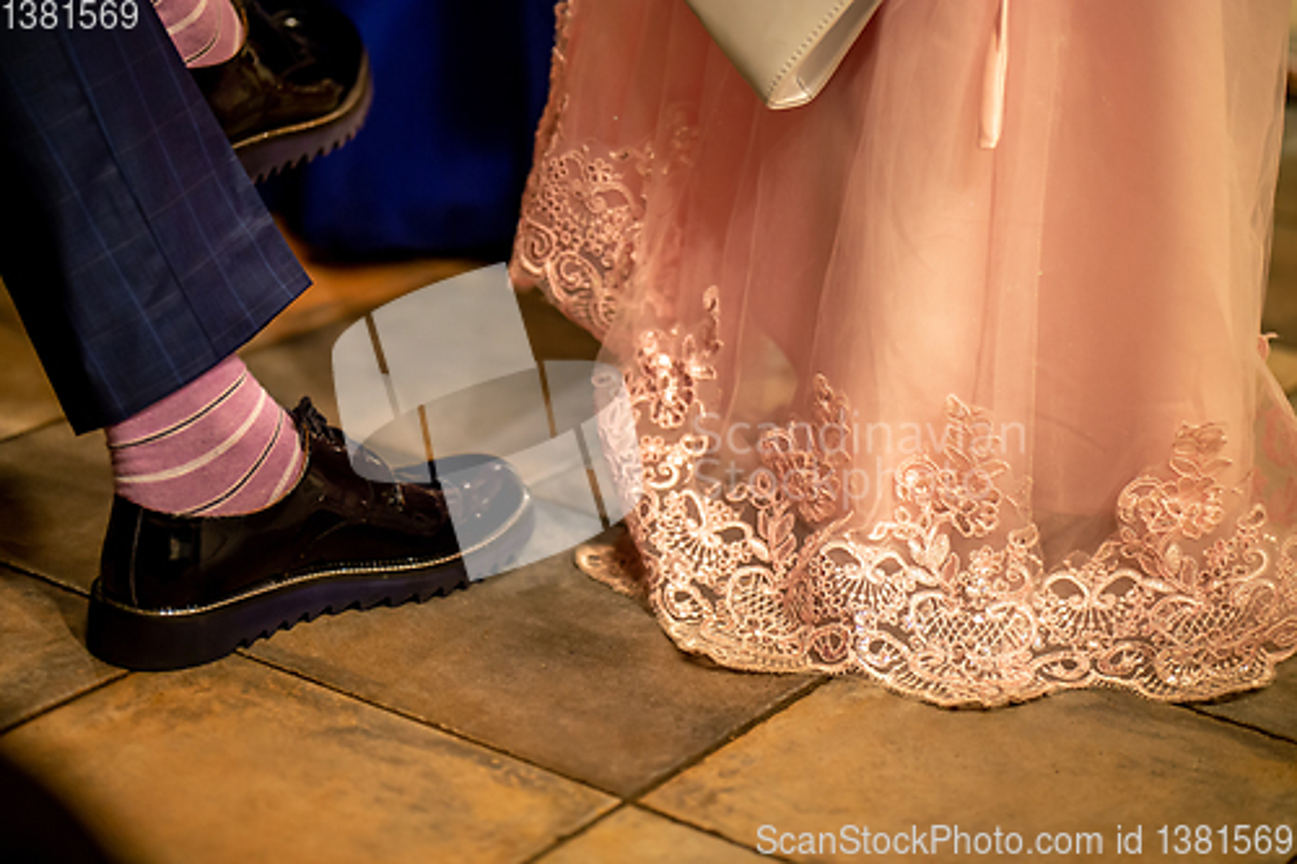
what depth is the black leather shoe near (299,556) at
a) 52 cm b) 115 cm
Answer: b
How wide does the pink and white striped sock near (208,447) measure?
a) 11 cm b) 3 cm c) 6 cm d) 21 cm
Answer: a
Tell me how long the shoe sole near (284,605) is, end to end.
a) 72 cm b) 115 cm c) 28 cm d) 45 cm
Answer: c
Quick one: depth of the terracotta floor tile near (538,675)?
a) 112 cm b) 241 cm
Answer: a
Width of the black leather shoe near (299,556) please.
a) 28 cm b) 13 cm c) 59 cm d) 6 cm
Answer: b
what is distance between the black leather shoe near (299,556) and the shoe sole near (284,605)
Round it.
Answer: 3 cm.
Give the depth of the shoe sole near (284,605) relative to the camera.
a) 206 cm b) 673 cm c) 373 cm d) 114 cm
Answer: d
